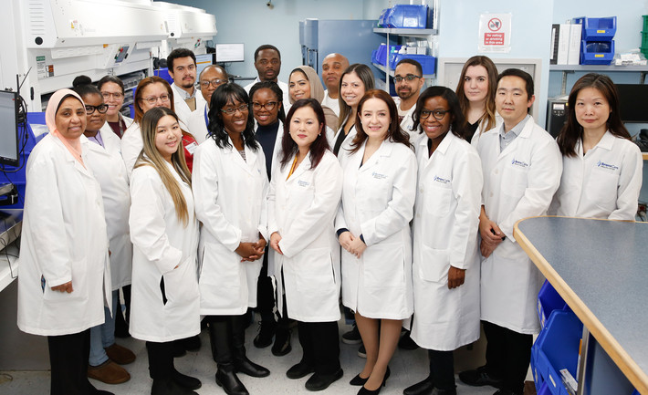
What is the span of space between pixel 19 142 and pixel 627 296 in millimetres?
2388

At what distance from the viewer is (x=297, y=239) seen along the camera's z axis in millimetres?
2268

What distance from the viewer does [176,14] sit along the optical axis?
20.2 ft

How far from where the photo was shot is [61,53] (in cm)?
322

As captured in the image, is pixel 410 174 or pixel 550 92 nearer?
pixel 410 174

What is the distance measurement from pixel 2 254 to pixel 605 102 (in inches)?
99.0

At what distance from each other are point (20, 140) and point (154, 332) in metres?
1.08

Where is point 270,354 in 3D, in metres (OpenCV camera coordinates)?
(-0.28, 0.81, 2.77)

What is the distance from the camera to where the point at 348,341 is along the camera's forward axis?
2885mm

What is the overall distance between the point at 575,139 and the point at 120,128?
7.12ft

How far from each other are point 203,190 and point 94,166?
0.50 metres

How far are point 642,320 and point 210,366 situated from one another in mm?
2068

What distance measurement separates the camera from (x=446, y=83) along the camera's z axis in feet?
11.9

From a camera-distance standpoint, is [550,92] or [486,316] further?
[550,92]

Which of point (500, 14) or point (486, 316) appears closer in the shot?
point (486, 316)

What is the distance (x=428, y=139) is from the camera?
2.27 m

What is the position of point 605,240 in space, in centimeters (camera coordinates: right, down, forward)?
(84, 13, 160)

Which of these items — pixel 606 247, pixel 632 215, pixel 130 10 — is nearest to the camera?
pixel 606 247

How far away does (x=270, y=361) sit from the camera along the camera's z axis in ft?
8.86

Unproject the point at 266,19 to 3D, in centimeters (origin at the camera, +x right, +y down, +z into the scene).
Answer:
(-103, -315, 948)

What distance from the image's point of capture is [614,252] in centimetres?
150

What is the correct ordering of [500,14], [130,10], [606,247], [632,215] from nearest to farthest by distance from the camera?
[606,247], [632,215], [500,14], [130,10]

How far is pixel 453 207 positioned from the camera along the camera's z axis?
2.14 metres
